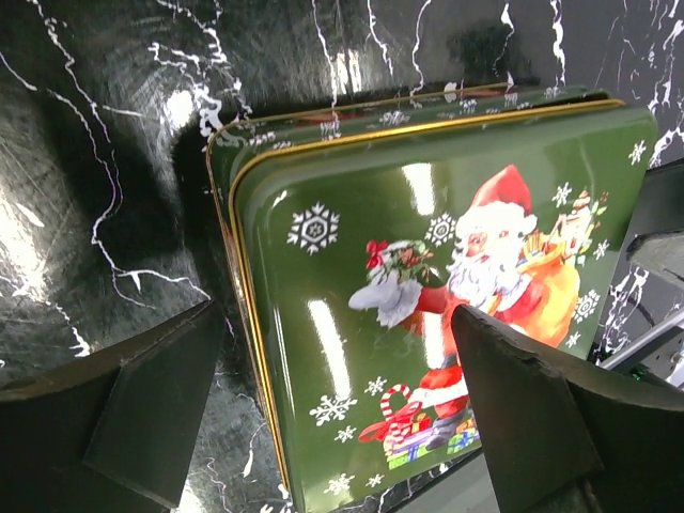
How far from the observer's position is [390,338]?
149mm

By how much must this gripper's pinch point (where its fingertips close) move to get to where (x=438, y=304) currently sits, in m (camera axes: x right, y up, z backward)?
(0.036, 0.003, -0.002)

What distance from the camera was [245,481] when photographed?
23.7 centimetres

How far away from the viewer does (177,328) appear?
112 mm

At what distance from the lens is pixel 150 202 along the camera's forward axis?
0.522 ft

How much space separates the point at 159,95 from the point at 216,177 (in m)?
0.034

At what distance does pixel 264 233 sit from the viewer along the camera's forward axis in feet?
0.363

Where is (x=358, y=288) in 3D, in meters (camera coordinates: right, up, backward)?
(0.005, -0.009, -0.132)

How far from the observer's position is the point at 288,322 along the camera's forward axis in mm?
127

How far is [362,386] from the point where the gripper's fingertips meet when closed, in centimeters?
3.0

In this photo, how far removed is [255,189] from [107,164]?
74mm

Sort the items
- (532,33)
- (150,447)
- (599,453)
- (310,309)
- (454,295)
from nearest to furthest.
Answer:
(599,453), (150,447), (310,309), (454,295), (532,33)

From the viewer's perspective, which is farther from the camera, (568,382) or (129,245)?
(129,245)

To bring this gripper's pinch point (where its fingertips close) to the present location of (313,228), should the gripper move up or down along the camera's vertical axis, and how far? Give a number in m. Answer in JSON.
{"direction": "up", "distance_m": 0.028}

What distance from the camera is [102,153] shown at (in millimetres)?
146

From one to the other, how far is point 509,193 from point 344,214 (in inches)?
2.47

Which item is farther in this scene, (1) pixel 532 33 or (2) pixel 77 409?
(1) pixel 532 33

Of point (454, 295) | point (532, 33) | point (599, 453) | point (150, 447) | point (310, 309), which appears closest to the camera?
point (599, 453)

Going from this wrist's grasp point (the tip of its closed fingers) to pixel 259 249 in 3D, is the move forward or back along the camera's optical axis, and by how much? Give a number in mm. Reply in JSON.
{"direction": "back", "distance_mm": 37}

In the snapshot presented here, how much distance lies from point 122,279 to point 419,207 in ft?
0.392

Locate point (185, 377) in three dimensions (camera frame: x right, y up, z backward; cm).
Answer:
(-4.4, -3.2, -11.4)

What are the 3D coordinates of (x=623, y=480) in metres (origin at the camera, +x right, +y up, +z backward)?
(0.042, -0.033, -0.062)

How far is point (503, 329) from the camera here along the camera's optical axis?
4.54 inches

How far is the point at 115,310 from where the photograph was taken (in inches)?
6.61

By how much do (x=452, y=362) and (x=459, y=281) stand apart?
0.040 m

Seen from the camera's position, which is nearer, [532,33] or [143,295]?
[143,295]

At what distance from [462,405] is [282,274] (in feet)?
0.391
